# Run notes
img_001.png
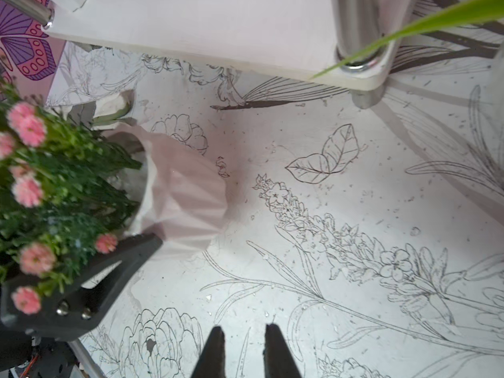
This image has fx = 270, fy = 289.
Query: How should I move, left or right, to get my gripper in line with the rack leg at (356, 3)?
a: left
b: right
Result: b: right
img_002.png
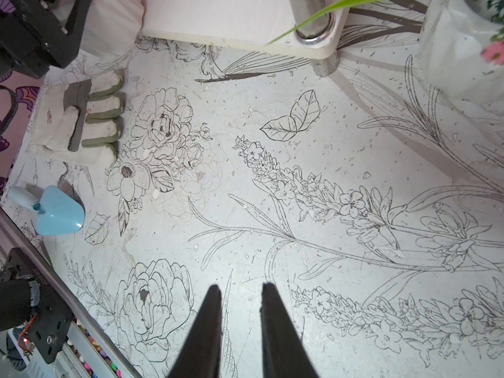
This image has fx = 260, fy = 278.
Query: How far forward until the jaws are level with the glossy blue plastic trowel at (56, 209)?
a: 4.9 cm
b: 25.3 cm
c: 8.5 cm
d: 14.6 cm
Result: b: 25.3 cm
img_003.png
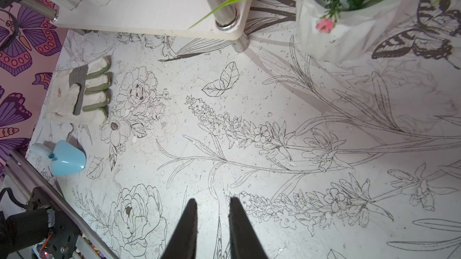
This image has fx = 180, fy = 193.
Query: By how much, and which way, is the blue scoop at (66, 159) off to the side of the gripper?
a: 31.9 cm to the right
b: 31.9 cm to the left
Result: b: 31.9 cm to the left
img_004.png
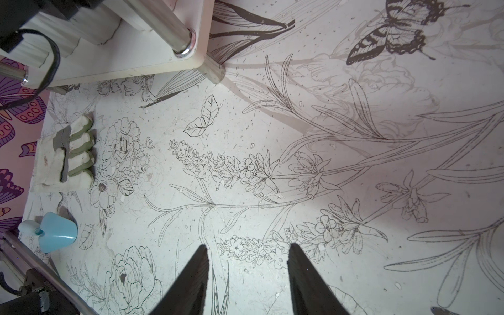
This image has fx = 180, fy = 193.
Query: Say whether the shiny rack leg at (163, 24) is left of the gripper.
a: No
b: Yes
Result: b: Yes
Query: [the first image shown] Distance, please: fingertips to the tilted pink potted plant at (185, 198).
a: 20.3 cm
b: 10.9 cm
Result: b: 10.9 cm
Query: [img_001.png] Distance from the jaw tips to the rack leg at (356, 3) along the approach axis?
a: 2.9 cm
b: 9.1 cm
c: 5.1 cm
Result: b: 9.1 cm
